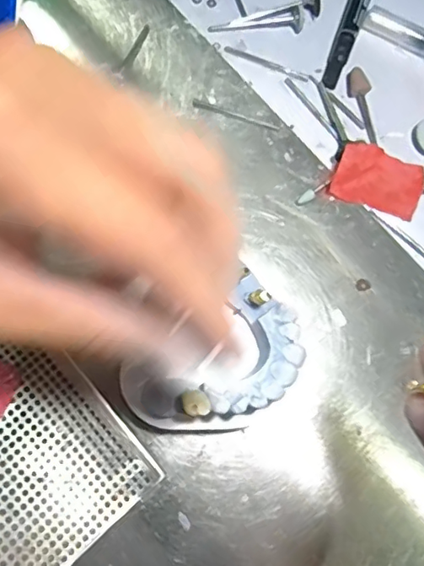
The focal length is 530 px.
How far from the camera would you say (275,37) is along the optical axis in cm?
27.6

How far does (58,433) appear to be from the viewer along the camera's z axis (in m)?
0.208

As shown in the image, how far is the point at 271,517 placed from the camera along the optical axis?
0.723 ft

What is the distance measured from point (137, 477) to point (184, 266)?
0.119 metres

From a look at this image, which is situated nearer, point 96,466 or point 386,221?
point 96,466

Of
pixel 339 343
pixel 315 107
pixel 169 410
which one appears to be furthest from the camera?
pixel 315 107

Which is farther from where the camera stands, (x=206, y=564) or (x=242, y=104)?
(x=242, y=104)

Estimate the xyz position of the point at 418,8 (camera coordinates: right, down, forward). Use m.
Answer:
(0.105, -0.140, 0.287)

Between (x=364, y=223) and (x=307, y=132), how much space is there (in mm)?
53

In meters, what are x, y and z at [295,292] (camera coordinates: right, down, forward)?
(0.037, 0.004, 0.243)

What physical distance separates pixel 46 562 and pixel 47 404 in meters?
0.058

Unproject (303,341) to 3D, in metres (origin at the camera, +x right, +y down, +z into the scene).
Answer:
(0.040, 0.026, 0.240)

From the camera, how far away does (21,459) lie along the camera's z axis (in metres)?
0.200

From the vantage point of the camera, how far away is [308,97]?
0.888ft

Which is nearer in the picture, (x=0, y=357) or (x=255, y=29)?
(x=0, y=357)

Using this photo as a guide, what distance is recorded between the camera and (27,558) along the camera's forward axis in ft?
0.601

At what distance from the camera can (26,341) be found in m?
0.142

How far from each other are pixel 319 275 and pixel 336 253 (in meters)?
0.014

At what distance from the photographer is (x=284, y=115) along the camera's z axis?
268 millimetres

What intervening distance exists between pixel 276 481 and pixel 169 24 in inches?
8.75

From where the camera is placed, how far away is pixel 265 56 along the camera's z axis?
274mm

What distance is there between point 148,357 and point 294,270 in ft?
0.380

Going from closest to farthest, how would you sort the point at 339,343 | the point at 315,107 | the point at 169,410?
the point at 169,410 < the point at 339,343 < the point at 315,107
